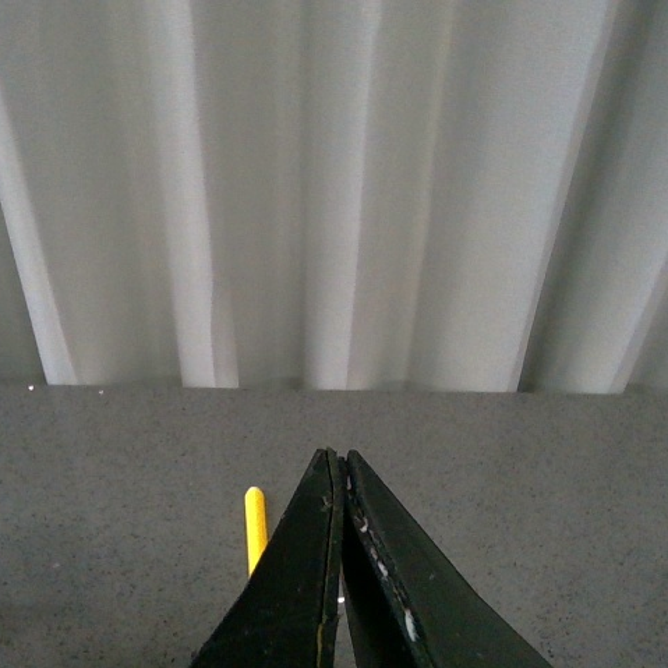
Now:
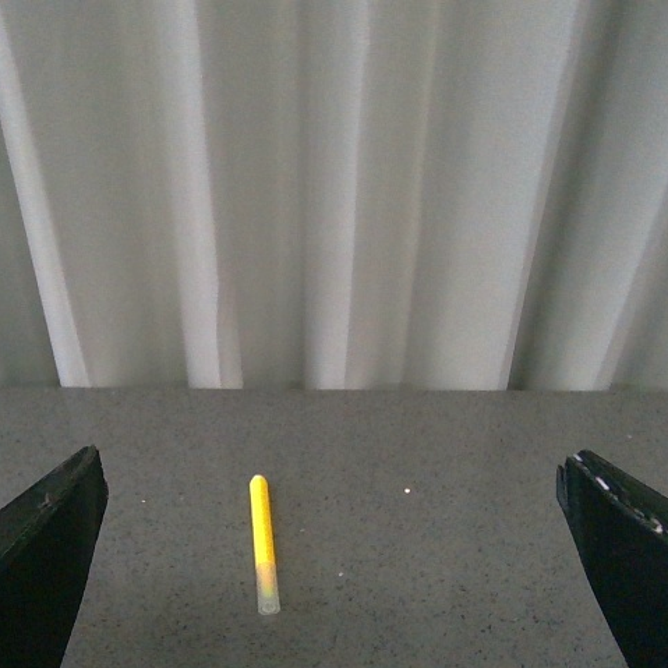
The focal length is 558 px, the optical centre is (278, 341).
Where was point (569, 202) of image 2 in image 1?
[591, 195]
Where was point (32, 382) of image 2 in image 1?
[18, 378]
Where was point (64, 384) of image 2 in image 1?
[50, 381]
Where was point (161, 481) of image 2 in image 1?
[150, 492]
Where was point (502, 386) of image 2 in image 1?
[512, 389]
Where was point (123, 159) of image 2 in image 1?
[110, 144]
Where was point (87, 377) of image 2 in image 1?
[74, 374]
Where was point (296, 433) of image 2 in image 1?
[294, 438]
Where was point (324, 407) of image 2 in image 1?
[324, 410]
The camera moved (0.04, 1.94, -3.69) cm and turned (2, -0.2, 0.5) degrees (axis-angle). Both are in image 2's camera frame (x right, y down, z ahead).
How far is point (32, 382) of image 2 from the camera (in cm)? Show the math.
In image 1: (18, 378)
Lens distortion: small
With the camera's turn undone = (18, 378) rotated by (-2, 0.2, -0.5) degrees = (20, 400)
Disparity in y = 400 - 382 = 18 px
Pixels from centre = 400 - 341 = 59 px
Depth = (focal length · move down - pixels from centre · move ahead) / disparity = (558 · 1.94 - 59 · (-3.69)) / 18 = (1082.52 - (-217.71)) / 18 = 1300.23 / 18 = 72.2 cm
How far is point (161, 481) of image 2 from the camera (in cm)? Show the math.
In image 1: (150, 492)
Lens distortion: small
With the camera's turn undone = (150, 492) rotated by (-2, 0.2, -0.5) degrees = (152, 514)
Disparity in y = 514 - 481 = 33 px
Pixels from centre = 514 - 341 = 173 px
Depth = (focal length · move down - pixels from centre · move ahead) / disparity = (558 · 1.94 - 173 · (-3.69)) / 33 = (1082.52 - (-638.37)) / 33 = 1720.89 / 33 = 52.1 cm
